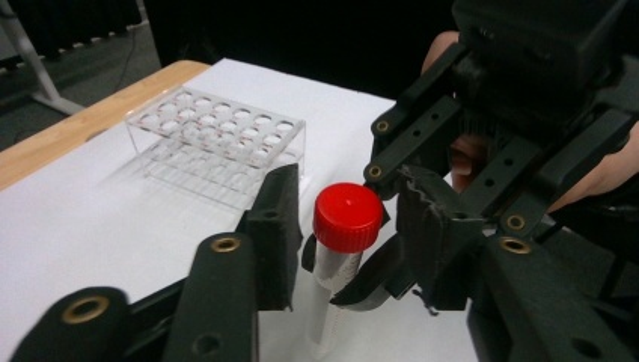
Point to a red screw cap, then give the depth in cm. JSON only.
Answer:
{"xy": [347, 217], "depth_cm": 9.9}

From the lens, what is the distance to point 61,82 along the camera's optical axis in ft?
5.554

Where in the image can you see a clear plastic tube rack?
[219, 142]

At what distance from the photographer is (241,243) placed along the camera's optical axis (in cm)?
7.3

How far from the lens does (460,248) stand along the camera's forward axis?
7.0 cm

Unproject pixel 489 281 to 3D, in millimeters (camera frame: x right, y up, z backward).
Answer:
(32, -19, -61)

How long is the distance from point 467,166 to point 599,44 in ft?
0.260

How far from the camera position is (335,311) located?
13.4 centimetres

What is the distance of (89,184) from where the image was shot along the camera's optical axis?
13.36 inches

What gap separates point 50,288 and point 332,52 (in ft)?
2.789

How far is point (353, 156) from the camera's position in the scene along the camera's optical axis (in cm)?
40.0

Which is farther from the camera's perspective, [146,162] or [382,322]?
[146,162]

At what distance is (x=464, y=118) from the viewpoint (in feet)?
0.477

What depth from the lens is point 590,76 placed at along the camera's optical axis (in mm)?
112

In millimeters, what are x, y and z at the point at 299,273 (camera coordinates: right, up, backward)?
(-17, -78, -278)

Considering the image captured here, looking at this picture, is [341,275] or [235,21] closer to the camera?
[341,275]

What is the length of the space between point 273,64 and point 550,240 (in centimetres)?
116.2

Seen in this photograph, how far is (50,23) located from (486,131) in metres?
2.422

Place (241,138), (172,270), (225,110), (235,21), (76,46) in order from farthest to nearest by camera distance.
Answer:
(76,46) > (235,21) > (225,110) > (241,138) > (172,270)
